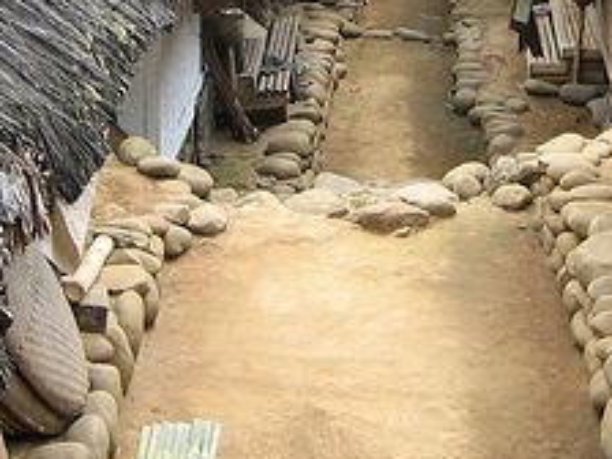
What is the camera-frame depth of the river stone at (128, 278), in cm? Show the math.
Opposite edges: (95, 283), (154, 281)
Actual size across the view ~ 31.8 cm
Apparent size = sqrt((154 - 95)**2 + (283 - 281)**2) = 59 px
Focal length ~ 1710 px
Depth = focal length * actual size / apparent size = 1710 * 31.8 / 59 = 921.7 cm
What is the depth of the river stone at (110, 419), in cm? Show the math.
Opposite edges: (88, 395), (119, 445)
Actual size across the view ~ 27.3 cm
Apparent size = sqrt((119 - 88)**2 + (445 - 395)**2) = 59 px
Depth = focal length * actual size / apparent size = 1710 * 27.3 / 59 = 791.2 cm
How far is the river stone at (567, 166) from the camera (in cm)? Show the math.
Opposite edges: (545, 172), (591, 164)
Actual size across the view ~ 30.1 cm
Apparent size = sqrt((591 - 545)**2 + (172 - 164)**2) = 47 px
Depth = focal length * actual size / apparent size = 1710 * 30.1 / 47 = 1095.1 cm
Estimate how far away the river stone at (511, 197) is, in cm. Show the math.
Opposite edges: (490, 197), (532, 197)
Actual size across the view ~ 27.4 cm
Apparent size = 532 - 490 = 42 px
Depth = focal length * actual size / apparent size = 1710 * 27.4 / 42 = 1115.6 cm
